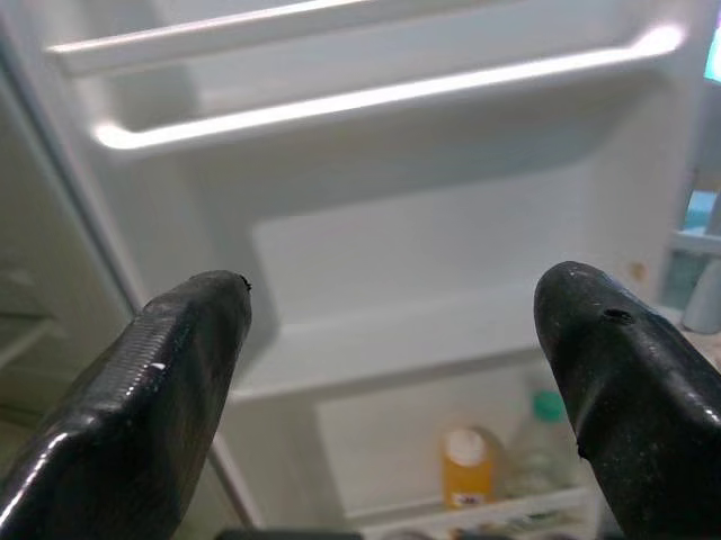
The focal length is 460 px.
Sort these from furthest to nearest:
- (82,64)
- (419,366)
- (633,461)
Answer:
(419,366) > (82,64) > (633,461)

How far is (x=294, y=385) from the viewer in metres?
0.381

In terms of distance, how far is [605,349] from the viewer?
0.239 feet

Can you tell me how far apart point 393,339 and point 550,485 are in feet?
0.885

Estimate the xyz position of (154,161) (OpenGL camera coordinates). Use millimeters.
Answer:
(-121, 63, -261)

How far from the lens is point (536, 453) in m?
0.504

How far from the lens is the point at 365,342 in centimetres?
40.8

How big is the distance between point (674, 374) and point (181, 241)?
32.3 cm

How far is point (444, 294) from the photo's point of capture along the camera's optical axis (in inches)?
16.33

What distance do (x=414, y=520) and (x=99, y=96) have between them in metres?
0.503

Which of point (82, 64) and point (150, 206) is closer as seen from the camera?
point (82, 64)

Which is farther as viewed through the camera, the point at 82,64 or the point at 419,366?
the point at 419,366

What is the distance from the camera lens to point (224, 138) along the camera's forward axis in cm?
25.2

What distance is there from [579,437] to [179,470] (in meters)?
0.068

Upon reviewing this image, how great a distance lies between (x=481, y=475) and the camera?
0.498 meters

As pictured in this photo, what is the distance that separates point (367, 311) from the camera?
0.417m

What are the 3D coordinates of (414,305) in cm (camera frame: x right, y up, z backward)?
(4.5, -3.3, -41.8)

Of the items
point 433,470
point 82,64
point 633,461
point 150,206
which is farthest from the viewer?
point 433,470

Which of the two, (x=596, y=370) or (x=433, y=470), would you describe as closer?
(x=596, y=370)

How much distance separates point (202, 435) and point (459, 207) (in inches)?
12.51

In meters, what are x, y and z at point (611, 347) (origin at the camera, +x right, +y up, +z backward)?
(0.039, -0.012, -0.071)

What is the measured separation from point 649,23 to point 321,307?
308 mm

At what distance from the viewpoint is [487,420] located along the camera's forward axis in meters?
0.499
